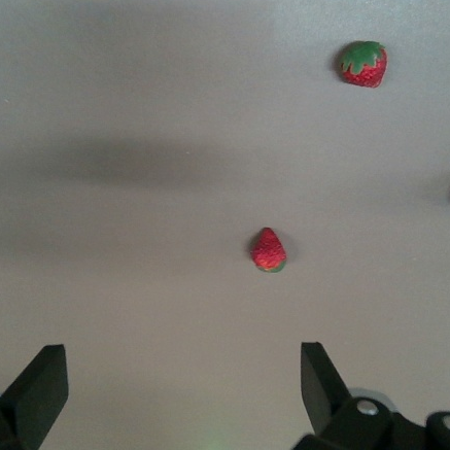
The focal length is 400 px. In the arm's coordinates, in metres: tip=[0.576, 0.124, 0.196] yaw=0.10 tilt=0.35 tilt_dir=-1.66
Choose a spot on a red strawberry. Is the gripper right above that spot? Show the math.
Red strawberry: at (362, 61)
Going straight down, the gripper lands at: (210, 170)
Error right in the image ~ 0.108 m
Error up in the image ~ 0.093 m
Image right, in the arm's axes = (cos(yaw), sin(yaw)) = (cos(0.10), sin(0.10)) = (0.995, 0.100)
Image up, in the arm's axes = (-sin(yaw), cos(yaw)) = (-0.100, 0.995)
Move = error right * image right + error up * image up = 0.108 * (0.995, 0.100) + 0.093 * (-0.100, 0.995) = (0.098, 0.103) m
New position = tip + move = (0.576, 0.124) + (0.098, 0.103) = (0.674, 0.227) m
Distance to move = sqrt(0.098**2 + 0.103**2) = 0.142 m
Lined up (within 0.02 m)? 0.142 >= 0.02, so no
